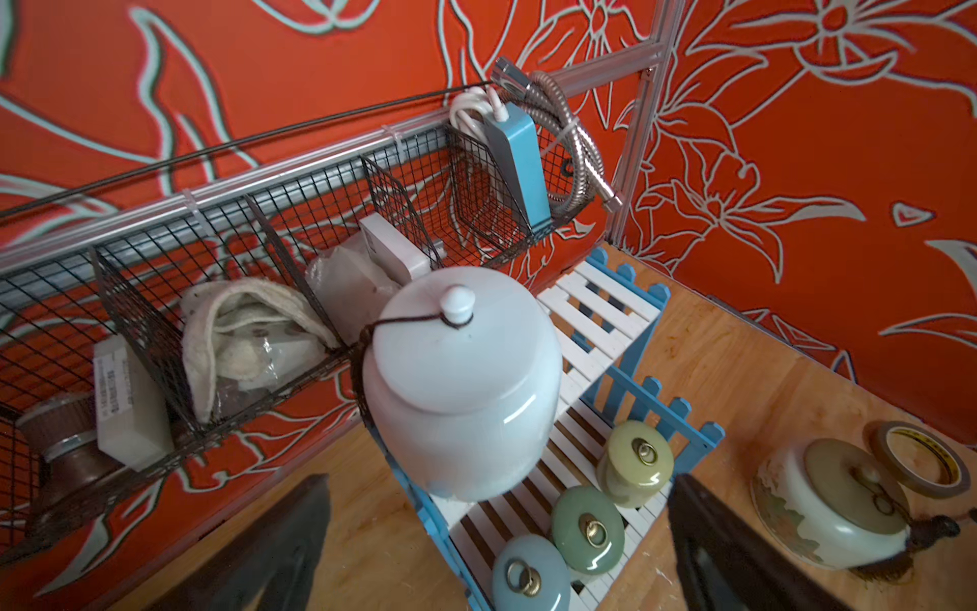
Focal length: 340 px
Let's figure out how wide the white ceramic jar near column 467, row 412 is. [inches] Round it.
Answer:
4 inches
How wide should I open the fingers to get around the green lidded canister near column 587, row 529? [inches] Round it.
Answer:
3 inches
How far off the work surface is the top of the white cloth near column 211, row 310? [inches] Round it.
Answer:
15 inches
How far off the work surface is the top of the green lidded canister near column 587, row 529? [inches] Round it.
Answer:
5 inches
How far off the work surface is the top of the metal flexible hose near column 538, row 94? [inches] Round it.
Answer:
17 inches
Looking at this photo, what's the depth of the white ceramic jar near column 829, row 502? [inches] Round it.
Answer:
15 inches
